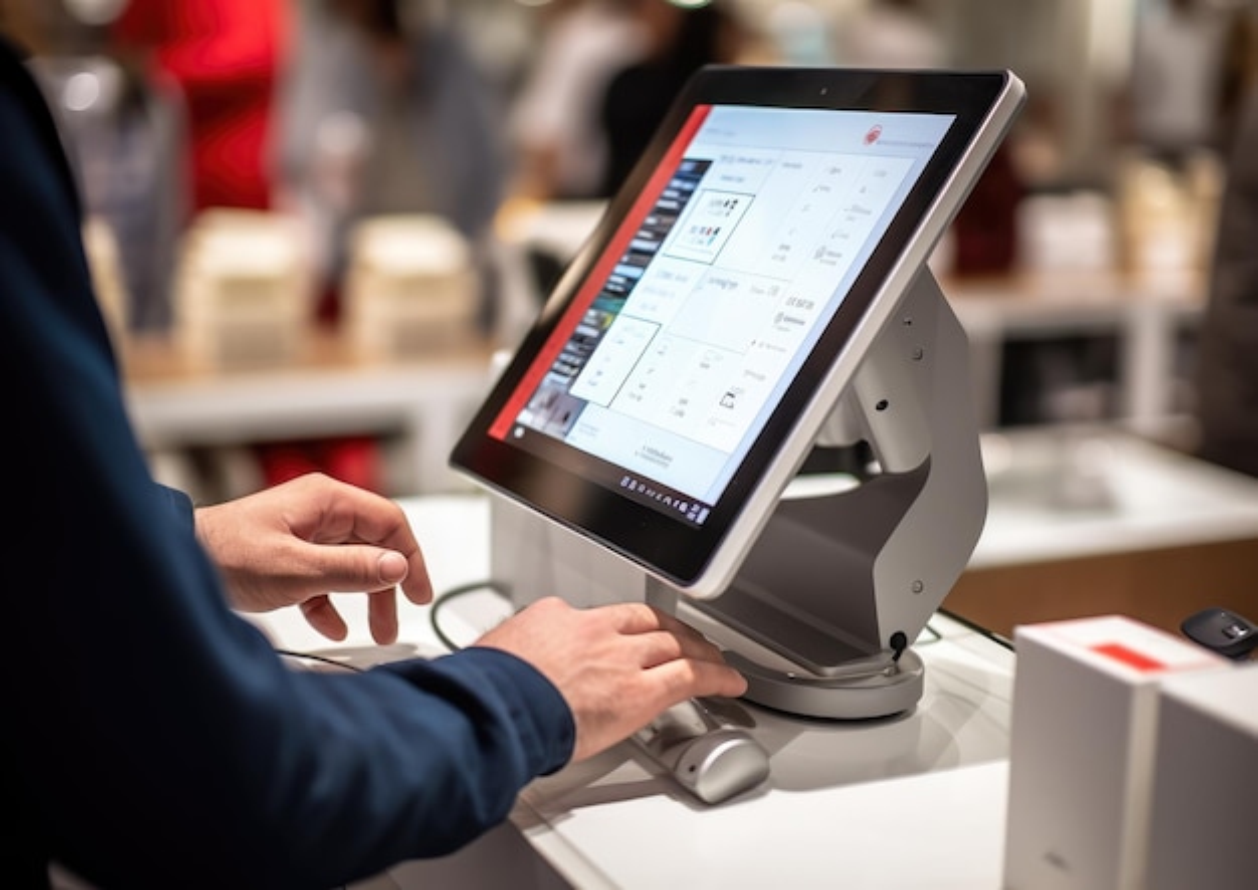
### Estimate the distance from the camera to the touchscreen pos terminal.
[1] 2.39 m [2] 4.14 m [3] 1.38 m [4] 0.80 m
[3]

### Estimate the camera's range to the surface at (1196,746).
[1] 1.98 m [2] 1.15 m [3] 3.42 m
[2]

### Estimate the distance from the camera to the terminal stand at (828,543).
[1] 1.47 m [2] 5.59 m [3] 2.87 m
[1]

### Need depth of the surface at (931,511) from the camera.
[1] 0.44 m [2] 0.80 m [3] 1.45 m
[3]

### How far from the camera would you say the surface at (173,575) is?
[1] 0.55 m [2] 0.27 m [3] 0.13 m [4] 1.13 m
[4]

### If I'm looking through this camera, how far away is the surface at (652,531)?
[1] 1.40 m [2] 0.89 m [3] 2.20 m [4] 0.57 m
[1]

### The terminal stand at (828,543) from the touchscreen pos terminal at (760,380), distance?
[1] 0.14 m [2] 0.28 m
[1]

